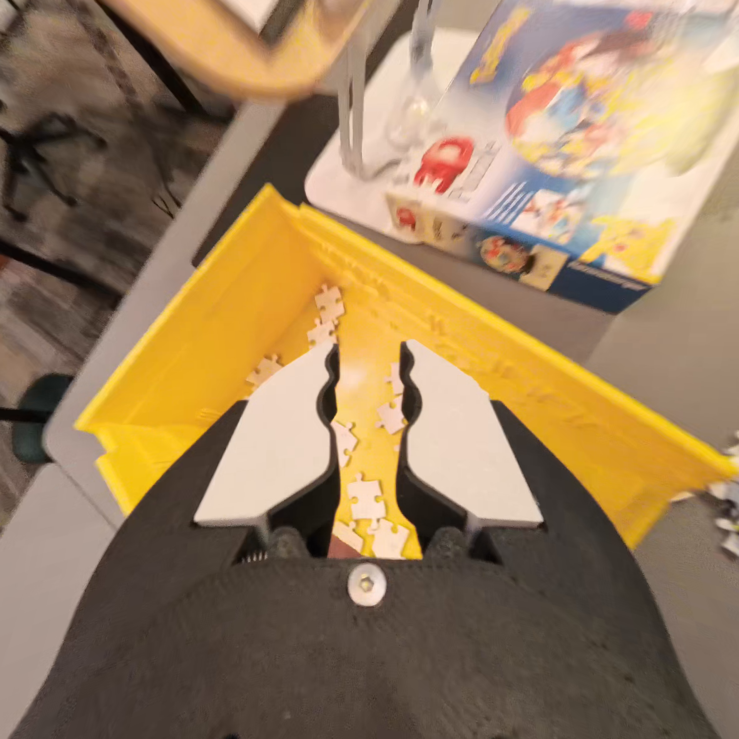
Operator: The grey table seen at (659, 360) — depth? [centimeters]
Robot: 21.2 cm
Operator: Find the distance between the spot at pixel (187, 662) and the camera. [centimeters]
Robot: 4.1 cm
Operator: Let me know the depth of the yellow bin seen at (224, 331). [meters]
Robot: 0.254 m
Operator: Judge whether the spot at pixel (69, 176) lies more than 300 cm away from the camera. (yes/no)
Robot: No
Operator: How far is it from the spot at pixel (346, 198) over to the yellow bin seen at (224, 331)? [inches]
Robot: 7.2 in
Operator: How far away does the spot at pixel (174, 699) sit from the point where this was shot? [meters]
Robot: 0.038 m
